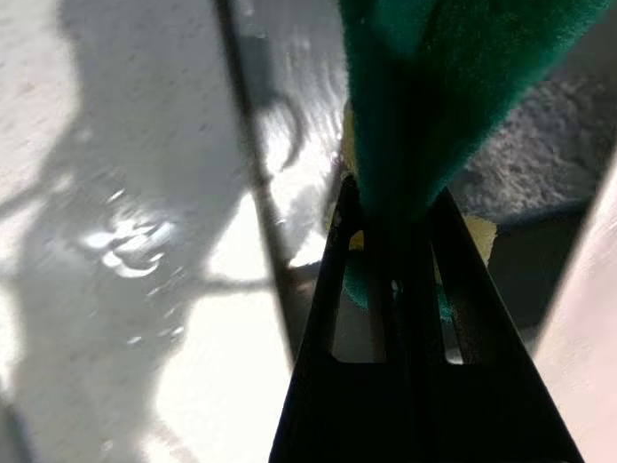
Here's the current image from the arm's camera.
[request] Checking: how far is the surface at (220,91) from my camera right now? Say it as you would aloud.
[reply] three hundred fifteen millimetres
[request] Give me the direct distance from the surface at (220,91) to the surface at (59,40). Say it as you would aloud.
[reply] eighty-five millimetres
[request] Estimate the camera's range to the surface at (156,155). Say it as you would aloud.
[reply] three hundred sixteen millimetres
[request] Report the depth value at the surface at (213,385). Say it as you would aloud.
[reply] three hundred forty-four millimetres
